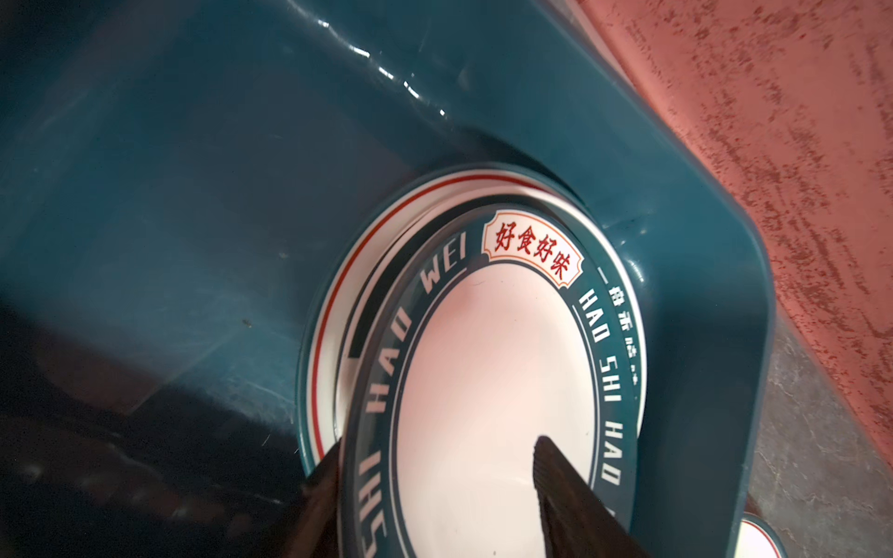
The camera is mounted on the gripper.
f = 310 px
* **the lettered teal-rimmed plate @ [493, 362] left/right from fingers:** right by 0.025 m
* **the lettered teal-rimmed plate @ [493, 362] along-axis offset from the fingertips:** 0.055 m
